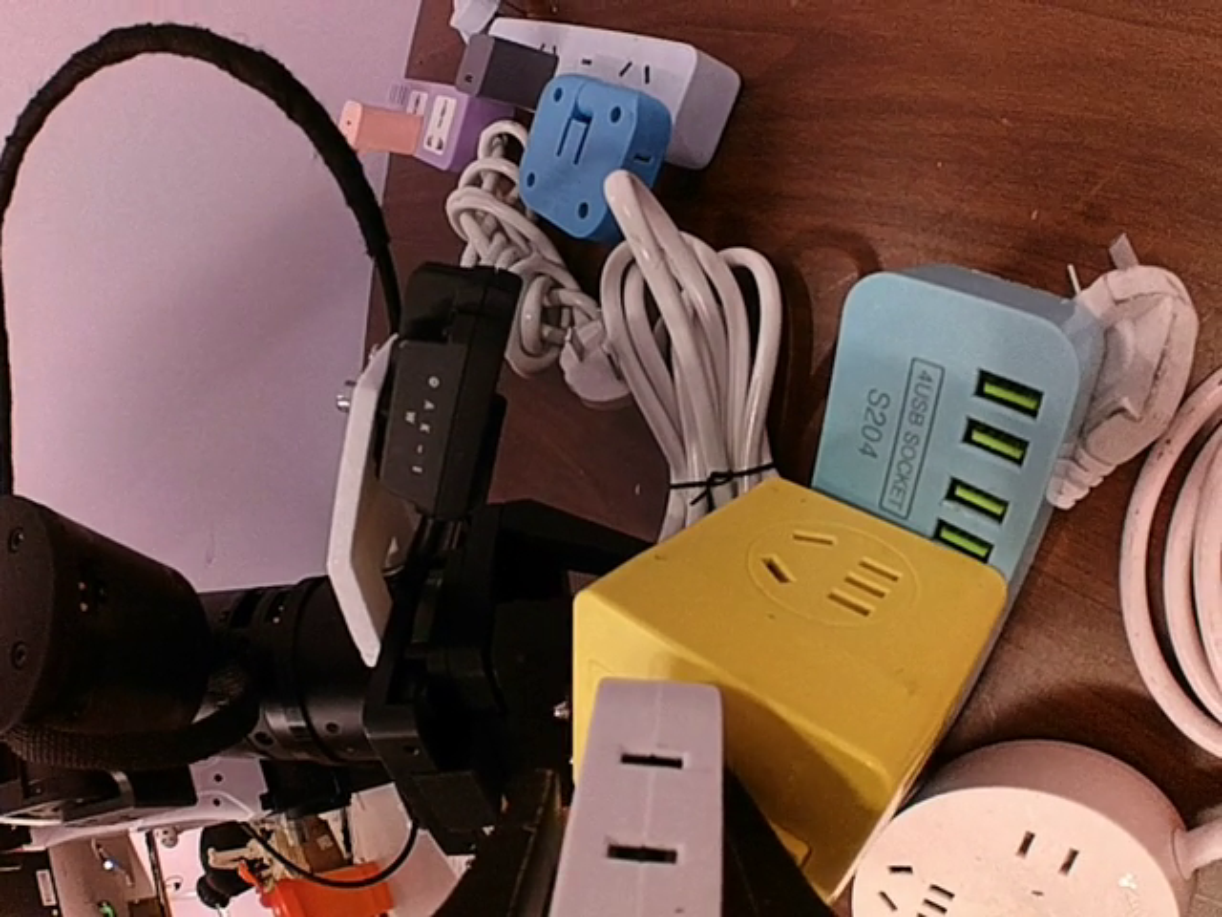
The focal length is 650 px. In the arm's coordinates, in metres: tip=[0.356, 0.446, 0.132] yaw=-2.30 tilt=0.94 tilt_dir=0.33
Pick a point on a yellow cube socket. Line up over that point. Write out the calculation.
Yellow cube socket: at (842, 631)
Where the gripper would land: (942, 633)
Gap right in the picture ≈ 0.016 m (measured parallel to the ground, though from here the point appears left of the landing spot)
Gap up in the picture ≈ 0.024 m
Picture right, in the arm's axes = (cos(yaw), sin(yaw)) = (cos(-2.30), sin(-2.30)) = (-0.666, -0.746)
Picture up, in the arm's axes = (-sin(yaw), cos(yaw)) = (0.746, -0.666)
Move = gap right * picture right + gap up * picture up = 0.016 * (-0.666, -0.746) + 0.024 * (0.746, -0.666) = (0.007, -0.028) m
Goal = tip + move = (0.356, 0.446) + (0.007, -0.028) = (0.363, 0.418) m
Length of the move = sqrt(0.007^2 + (-0.028)^2) = 0.029 m
Lined up to begin with (within 0.02 m)? 0.029 >= 0.02, so no
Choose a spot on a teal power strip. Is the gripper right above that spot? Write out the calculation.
Teal power strip: at (965, 373)
Where the gripper would land: (942, 633)
Gap right in the picture ≈ 0.026 m
Gap up in the picture ≈ 0.068 m
Picture right, in the arm's axes = (cos(yaw), sin(yaw)) = (cos(-2.30), sin(-2.30)) = (-0.666, -0.746)
Picture up, in the arm's axes = (-sin(yaw), cos(yaw)) = (0.746, -0.666)
Move = gap right * picture right + gap up * picture up = 0.026 * (-0.666, -0.746) + 0.068 * (0.746, -0.666) = (0.033, -0.065) m
Goal = tip + move = (0.356, 0.446) + (0.033, -0.065) = (0.389, 0.381) m
Length of the move = sqrt(0.033^2 + (-0.065)^2) = 0.073 m
Lined up (within 0.02 m)? 0.073 >= 0.02, so no
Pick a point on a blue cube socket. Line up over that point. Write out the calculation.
Blue cube socket: at (596, 128)
Where the gripper would land: (942, 633)
Gap right in the picture ≈ -0.094 m
Gap up in the picture ≈ 0.167 m
Picture right, in the arm's axes = (cos(yaw), sin(yaw)) = (cos(-2.30), sin(-2.30)) = (-0.666, -0.746)
Picture up, in the arm's axes = (-sin(yaw), cos(yaw)) = (0.746, -0.666)
Move = gap right * picture right + gap up * picture up = -0.094 * (-0.666, -0.746) + 0.167 * (0.746, -0.666) = (0.187, -0.041) m
Goal = tip + move = (0.356, 0.446) + (0.187, -0.041) = (0.543, 0.405) m
Length of the move = sqrt(0.187^2 + (-0.041)^2) = 0.191 m
Lined up to begin with (within 0.02 m)? 0.191 >= 0.02, so no
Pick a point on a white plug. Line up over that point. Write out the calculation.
White plug: at (1142, 310)
Where the gripper would land: (942, 633)
Gap right in the picture ≈ 0.060 m
Gap up in the picture ≈ 0.083 m
Picture right, in the arm's axes = (cos(yaw), sin(yaw)) = (cos(-2.30), sin(-2.30)) = (-0.666, -0.746)
Picture up, in the arm's axes = (-sin(yaw), cos(yaw)) = (0.746, -0.666)
Move = gap right * picture right + gap up * picture up = 0.060 * (-0.666, -0.746) + 0.083 * (0.746, -0.666) = (0.022, -0.100) m
Goal = tip + move = (0.356, 0.446) + (0.022, -0.100) = (0.378, 0.346) m
Length of the move = sqrt(0.022^2 + (-0.100)^2) = 0.102 m
Lined up to begin with (within 0.02 m)? 0.102 >= 0.02, so no
